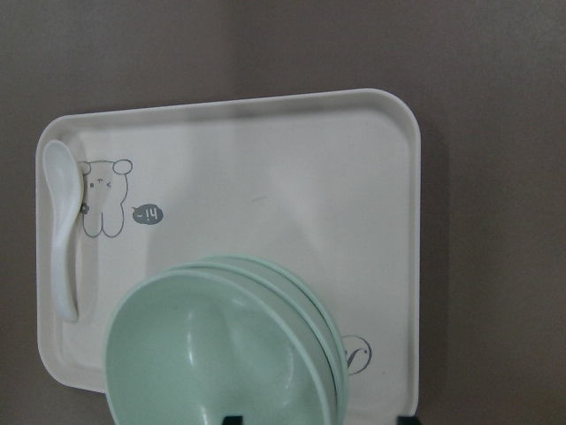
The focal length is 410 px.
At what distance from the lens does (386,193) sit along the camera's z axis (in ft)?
0.853

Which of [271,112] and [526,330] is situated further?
[271,112]

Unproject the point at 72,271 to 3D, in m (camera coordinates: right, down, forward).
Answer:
(-0.176, 0.050, 0.340)

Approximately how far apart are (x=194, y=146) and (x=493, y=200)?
20.6 centimetres

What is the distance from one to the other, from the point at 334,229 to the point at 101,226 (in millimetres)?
193

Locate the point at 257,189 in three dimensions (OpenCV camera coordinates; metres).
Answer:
(-0.019, -0.016, 0.289)

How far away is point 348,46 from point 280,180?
0.323 feet

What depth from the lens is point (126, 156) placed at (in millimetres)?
325

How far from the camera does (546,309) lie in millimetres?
233

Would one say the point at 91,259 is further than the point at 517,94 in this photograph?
Yes

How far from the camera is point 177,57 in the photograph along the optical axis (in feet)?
1.019

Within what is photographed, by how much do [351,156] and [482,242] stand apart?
0.311ft

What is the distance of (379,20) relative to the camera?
0.261 m

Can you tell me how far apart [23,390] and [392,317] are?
0.336 m

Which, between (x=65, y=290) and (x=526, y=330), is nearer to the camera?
(x=526, y=330)

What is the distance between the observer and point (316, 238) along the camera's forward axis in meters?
0.276

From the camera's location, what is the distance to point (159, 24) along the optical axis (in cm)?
31.5

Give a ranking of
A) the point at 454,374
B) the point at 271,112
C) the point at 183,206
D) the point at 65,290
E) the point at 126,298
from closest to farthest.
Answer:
1. the point at 126,298
2. the point at 454,374
3. the point at 271,112
4. the point at 183,206
5. the point at 65,290

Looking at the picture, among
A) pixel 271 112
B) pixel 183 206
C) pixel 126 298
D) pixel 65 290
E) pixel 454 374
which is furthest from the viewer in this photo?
pixel 65 290

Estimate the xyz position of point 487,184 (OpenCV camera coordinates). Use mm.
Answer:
(121, -16, 242)

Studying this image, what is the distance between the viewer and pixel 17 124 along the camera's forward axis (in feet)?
1.200

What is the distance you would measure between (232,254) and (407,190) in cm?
12.9

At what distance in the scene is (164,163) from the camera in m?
0.314
